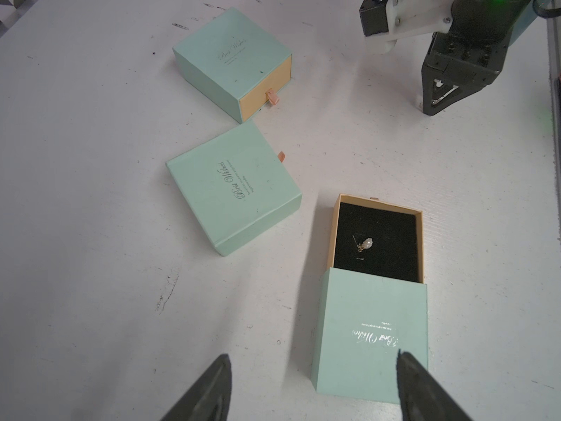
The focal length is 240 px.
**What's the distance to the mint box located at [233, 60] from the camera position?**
about 247 millimeters

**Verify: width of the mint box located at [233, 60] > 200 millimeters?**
no

